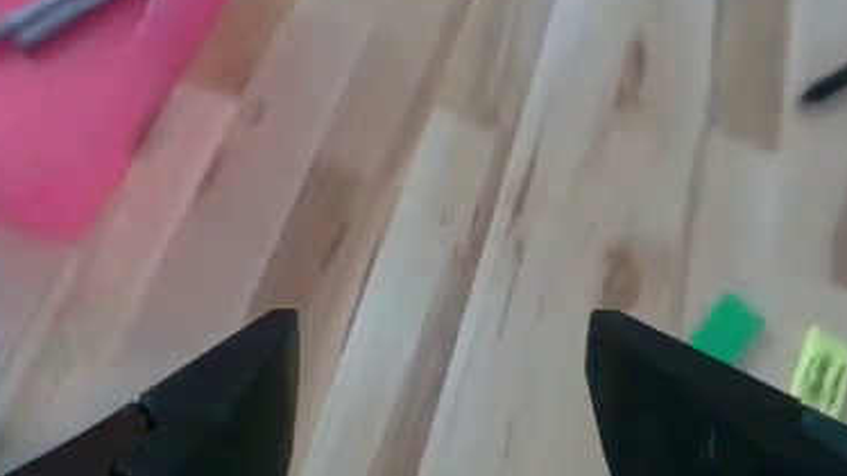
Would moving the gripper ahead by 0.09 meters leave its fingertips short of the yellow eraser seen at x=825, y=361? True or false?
true
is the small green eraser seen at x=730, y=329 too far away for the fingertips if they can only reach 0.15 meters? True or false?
true
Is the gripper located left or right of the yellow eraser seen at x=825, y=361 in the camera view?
left
